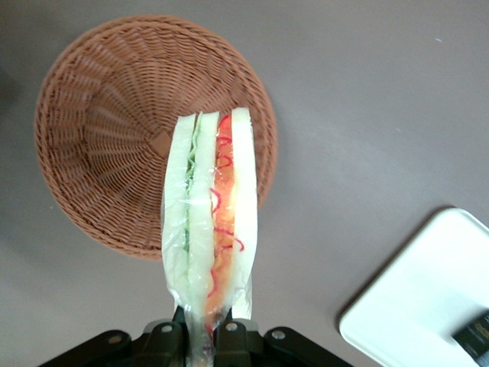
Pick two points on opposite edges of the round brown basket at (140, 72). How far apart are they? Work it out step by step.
True size ≈ 28.6 cm
Opposite edges: (49, 185), (255, 74)
Size in pixels = sqrt((255 - 49)^2 + (185 - 74)^2) = 234 px
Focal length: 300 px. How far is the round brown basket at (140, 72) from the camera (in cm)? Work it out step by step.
Distance = focal length * true size / size in pixels = 300 * 28.6 / 234 = 36.7 cm
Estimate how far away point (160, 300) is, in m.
0.46
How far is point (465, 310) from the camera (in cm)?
46.3
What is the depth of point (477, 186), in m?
0.42
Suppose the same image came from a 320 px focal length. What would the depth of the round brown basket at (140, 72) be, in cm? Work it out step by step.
Distance = focal length * true size / size in pixels = 320 * 28.6 / 234 = 39.1 cm
